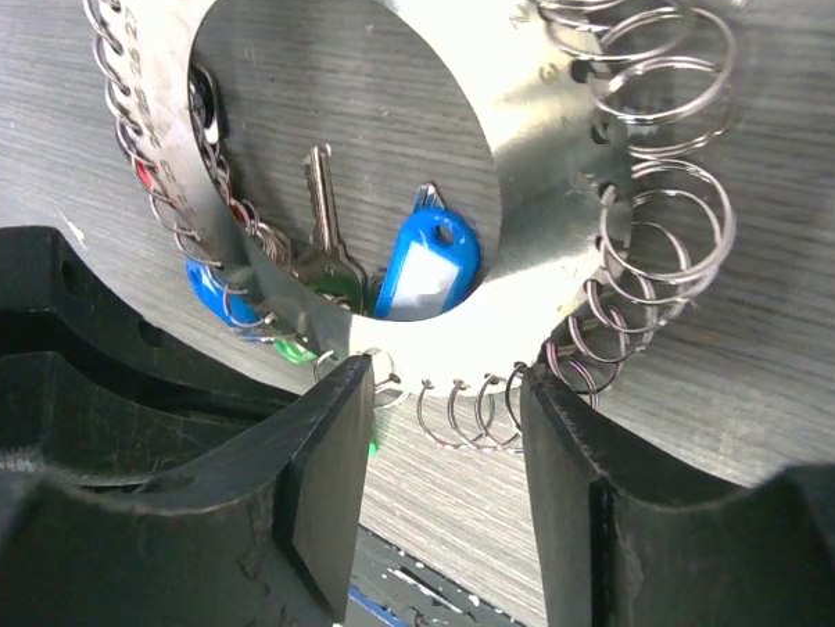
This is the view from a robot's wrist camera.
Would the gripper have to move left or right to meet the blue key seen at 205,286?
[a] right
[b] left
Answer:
b
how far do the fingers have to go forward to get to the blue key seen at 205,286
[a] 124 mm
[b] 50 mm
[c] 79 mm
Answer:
b
